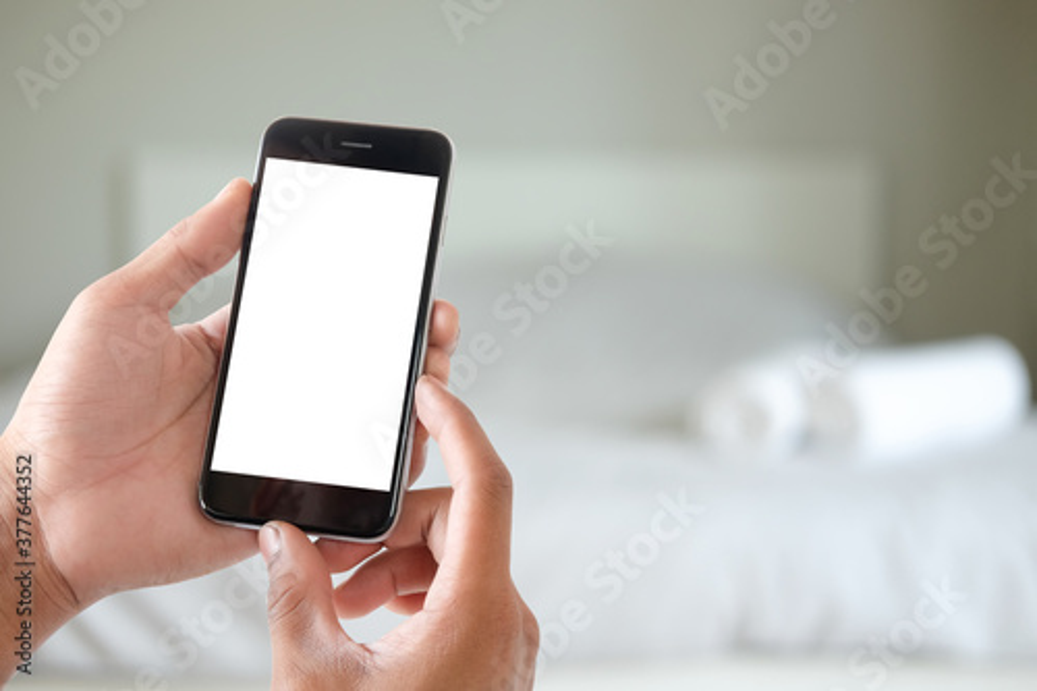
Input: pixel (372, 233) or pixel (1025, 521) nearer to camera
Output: pixel (372, 233)
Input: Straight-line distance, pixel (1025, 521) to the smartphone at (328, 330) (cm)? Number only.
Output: 37.0
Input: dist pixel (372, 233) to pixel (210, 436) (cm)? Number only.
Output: 8.8
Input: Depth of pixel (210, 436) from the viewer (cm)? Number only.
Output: 53.0
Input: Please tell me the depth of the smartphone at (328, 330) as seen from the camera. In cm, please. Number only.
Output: 53.8
